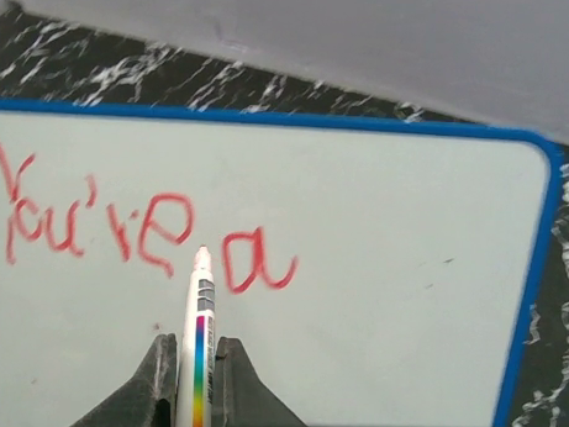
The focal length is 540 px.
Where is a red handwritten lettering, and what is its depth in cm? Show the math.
Position in the image: (256, 237)
Edge pixels: (257, 227), (262, 279)
Apparent size = √((262 - 257)² + (279 - 227)²) = 52 px
Actual size ≈ 2.6 cm
Depth = focal length × actual size / apparent size = 540 × 2.6 / 52 = 27.0 cm
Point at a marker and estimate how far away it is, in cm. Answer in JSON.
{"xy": [196, 336], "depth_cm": 15.3}
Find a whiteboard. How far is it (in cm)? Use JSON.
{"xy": [372, 221], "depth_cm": 25.3}
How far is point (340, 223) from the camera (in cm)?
25.6
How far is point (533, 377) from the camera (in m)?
0.368
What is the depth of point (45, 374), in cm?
31.6
